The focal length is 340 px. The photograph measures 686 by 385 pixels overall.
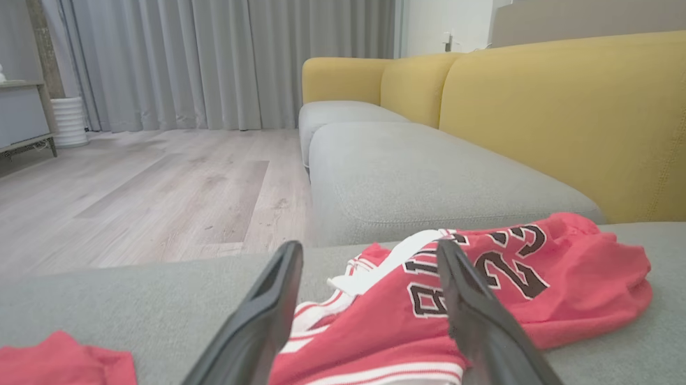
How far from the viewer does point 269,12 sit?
3.271 meters

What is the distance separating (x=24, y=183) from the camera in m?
1.843

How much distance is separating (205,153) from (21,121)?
1.032 m

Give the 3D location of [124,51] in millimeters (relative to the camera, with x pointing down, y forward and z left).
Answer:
(-1249, 3233, 1938)

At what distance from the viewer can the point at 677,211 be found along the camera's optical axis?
23.40 inches

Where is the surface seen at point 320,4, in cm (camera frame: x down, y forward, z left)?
(-172.5, 329.5, 20.2)

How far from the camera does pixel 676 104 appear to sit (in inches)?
22.19

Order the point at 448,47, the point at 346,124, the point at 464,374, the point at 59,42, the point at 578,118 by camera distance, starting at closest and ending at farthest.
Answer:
the point at 464,374 < the point at 578,118 < the point at 346,124 < the point at 448,47 < the point at 59,42

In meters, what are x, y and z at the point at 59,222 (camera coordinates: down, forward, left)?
(0.120, 1.375, 1.110)

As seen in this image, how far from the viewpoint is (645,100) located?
0.615 meters

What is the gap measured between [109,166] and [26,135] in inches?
20.38

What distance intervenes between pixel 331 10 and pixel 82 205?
2691 mm

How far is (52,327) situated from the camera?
27.8 centimetres

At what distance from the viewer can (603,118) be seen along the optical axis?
2.306 feet

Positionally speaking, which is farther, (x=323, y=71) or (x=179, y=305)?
(x=323, y=71)

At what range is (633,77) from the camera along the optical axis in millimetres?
644

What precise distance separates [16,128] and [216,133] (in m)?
1.410

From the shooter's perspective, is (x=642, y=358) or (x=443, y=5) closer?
(x=642, y=358)

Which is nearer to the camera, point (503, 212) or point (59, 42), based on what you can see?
point (503, 212)

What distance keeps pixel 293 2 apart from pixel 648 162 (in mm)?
3297

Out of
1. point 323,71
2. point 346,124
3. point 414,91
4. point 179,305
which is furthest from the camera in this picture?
point 323,71

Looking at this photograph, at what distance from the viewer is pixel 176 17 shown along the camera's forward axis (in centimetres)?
320.2

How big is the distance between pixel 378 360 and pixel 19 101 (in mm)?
2801
